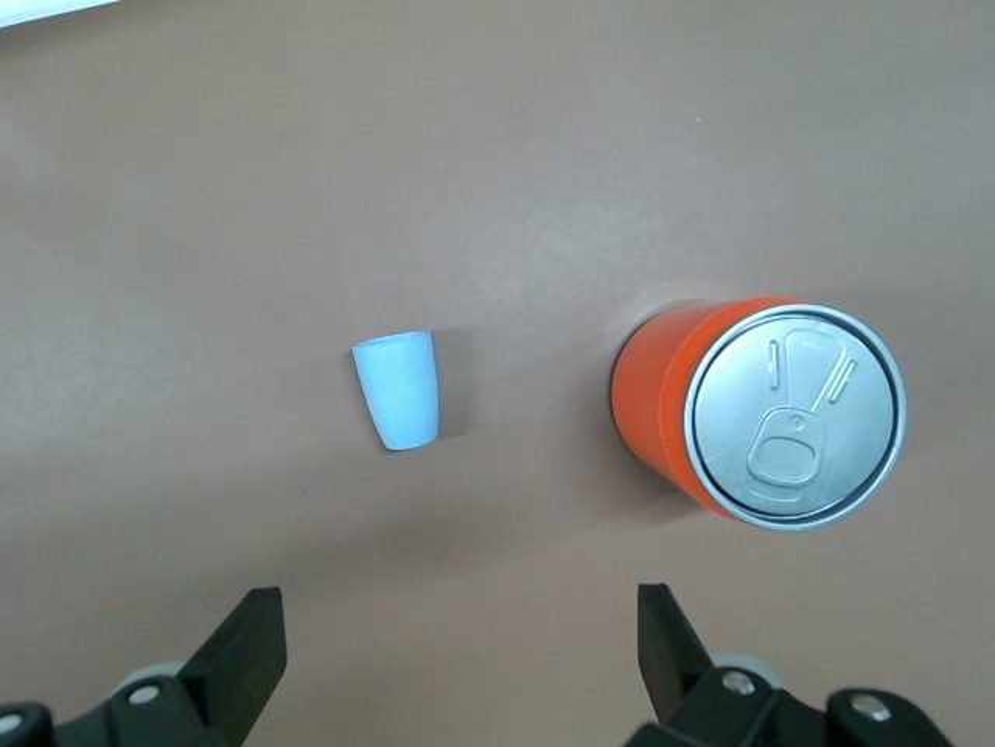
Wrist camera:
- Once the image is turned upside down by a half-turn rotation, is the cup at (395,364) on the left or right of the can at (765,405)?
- right
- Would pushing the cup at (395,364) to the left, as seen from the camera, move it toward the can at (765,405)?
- no
